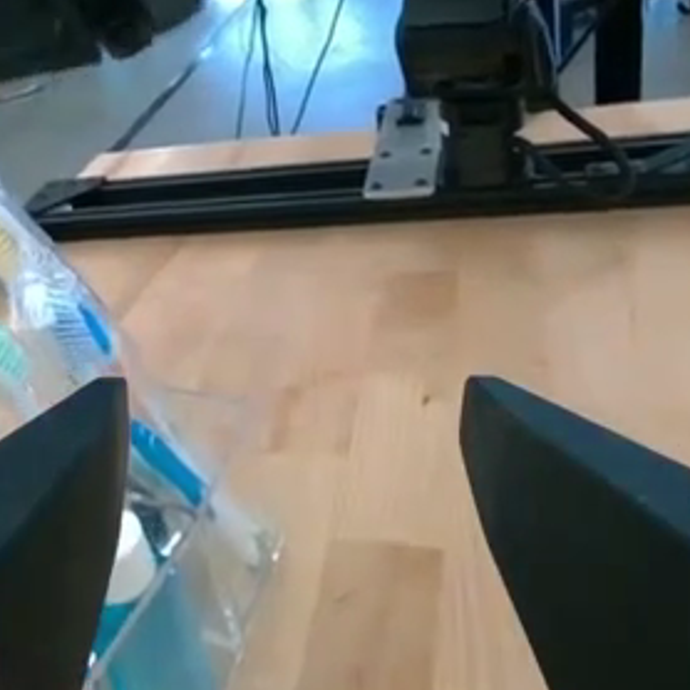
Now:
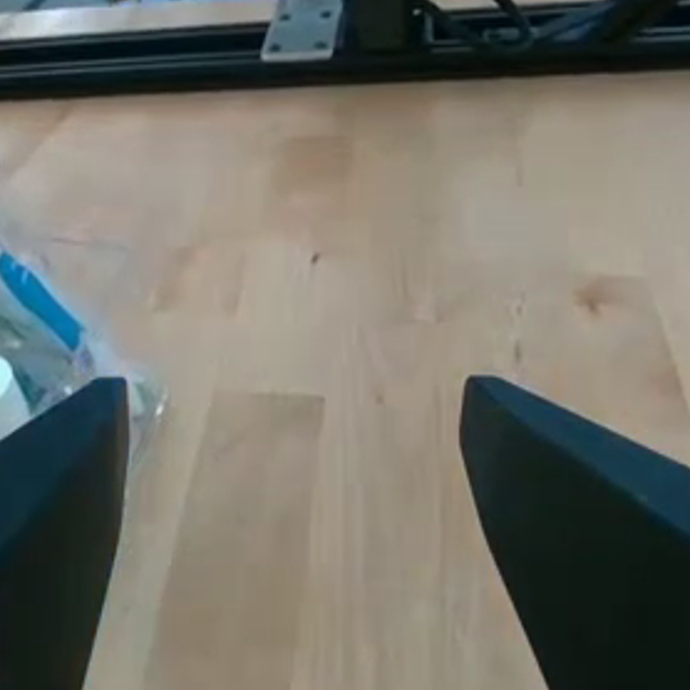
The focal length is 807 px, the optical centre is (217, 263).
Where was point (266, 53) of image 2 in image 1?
[368, 191]
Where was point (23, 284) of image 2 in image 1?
[150, 446]
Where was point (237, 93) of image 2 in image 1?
[340, 228]
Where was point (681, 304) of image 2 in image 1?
out of view
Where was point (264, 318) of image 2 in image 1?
[376, 463]
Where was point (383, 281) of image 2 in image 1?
hidden
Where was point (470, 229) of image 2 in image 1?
[584, 371]
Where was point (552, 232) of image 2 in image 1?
[672, 374]
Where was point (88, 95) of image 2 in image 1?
[196, 232]
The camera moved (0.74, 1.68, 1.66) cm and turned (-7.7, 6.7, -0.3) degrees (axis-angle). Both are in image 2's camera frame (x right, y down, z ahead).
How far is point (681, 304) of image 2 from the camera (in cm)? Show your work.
Match in image 1: out of view, so can't triangulate
Depth by eye ~ 34.8 cm
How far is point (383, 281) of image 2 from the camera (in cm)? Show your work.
Match in image 1: hidden, so can't triangulate
Depth by eye ~ 39.0 cm
